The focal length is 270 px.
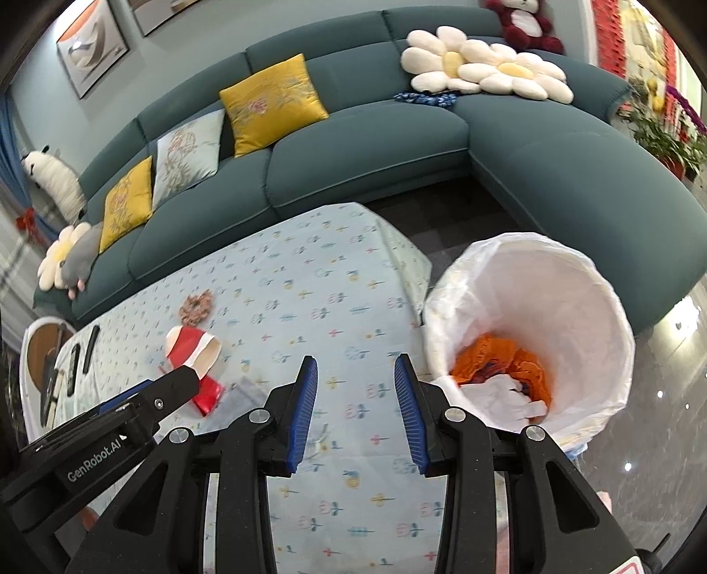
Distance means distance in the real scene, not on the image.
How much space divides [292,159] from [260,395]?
799 mm

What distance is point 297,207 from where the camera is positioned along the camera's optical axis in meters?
0.851

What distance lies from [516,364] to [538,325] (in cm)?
7.5

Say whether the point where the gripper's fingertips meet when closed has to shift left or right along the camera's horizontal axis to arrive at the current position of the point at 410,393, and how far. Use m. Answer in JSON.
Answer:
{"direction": "right", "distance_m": 0.019}

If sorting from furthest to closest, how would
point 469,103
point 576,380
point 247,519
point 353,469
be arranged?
point 469,103 > point 576,380 > point 353,469 > point 247,519

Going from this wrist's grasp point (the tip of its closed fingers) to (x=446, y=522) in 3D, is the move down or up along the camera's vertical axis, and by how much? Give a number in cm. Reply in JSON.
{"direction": "down", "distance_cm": 1.8}

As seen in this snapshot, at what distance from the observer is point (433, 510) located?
7.50 inches

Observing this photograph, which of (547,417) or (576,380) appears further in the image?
(547,417)

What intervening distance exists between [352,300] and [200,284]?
1.071 feet

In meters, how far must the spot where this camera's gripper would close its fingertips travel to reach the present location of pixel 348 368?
0.180

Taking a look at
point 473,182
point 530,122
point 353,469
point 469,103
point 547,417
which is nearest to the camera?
point 353,469

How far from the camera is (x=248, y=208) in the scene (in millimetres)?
834

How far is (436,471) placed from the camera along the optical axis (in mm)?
67

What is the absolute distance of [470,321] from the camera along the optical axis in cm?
38.1

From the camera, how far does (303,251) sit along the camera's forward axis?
0.444 m

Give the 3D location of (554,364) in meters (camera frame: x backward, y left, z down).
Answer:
(-0.358, -0.331, 0.113)

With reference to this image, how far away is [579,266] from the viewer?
0.869 feet

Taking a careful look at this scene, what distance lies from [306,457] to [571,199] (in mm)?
663

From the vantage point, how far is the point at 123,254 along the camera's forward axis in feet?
2.991

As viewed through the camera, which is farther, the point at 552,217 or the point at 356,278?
the point at 552,217

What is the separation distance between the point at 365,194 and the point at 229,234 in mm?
491

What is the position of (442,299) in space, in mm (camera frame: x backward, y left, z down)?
(-285, -94, 3)

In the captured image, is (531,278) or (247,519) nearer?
(247,519)

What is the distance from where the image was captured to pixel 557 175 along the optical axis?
46.1 cm

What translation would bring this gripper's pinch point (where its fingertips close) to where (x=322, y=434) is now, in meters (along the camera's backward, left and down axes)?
(-0.136, 0.036, 0.110)

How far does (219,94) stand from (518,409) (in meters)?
1.604

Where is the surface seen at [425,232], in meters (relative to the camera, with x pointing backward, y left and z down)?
(-1.031, -0.275, -0.250)
